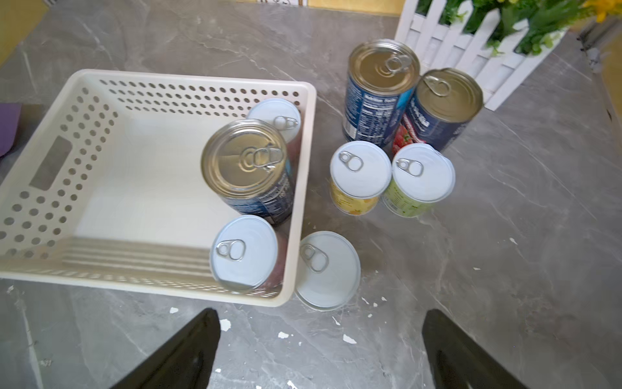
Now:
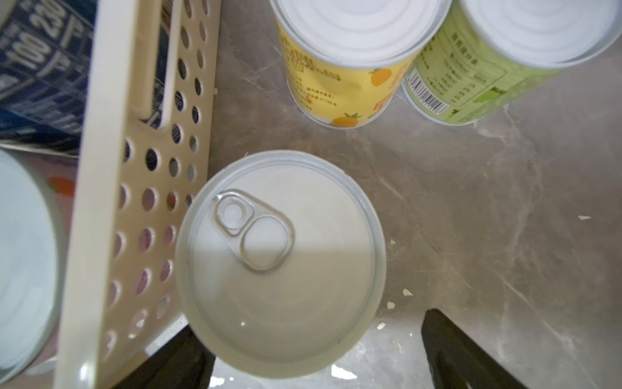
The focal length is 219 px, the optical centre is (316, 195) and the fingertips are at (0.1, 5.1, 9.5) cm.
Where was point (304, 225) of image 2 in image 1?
[332, 258]
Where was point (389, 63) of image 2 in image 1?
[370, 197]
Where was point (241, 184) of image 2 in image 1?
[312, 242]
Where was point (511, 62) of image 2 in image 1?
[412, 199]
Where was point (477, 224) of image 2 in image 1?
[420, 267]
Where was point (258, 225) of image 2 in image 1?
[316, 256]
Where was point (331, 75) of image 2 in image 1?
[350, 198]
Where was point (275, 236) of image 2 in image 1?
[322, 260]
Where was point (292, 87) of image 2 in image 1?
[333, 196]
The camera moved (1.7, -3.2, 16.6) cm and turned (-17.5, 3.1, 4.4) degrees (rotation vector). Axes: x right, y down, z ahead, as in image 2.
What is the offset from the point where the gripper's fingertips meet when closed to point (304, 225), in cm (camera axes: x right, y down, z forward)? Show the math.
Match in image 1: (332, 258)
Lens distortion: small, but non-square pixels can throw off triangulation
Depth by eye ≈ 8.0 cm
Right of the camera = (x - centre x) · depth / focal length = (304 - 316) · 8.0 / 219 = -0.4 cm
Down from the camera = (y - centre y) · depth / focal length = (225 - 195) · 8.0 / 219 = 1.1 cm
From the fingertips = (right, down, depth) - fingertips = (-0.4, 1.1, 8.0) - (0.1, 5.1, 9.5) = (-0.5, -4.0, -1.5) cm
Is that point where the fingertips would close? no
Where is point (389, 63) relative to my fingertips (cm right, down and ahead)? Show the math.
Match in image 1: (370, 197)
Lens distortion: small, but non-square pixels can throw off triangulation
Depth by eye ≈ 8.8 cm
Right of the camera ≈ 2.9 cm
Down from the camera ≈ -5.0 cm
From the fingertips = (right, down, depth) - fingertips = (2.9, -5.0, 8.8) - (0.1, 5.1, 9.5) = (2.8, -10.1, -0.7) cm
Is that point where the fingertips would close? no
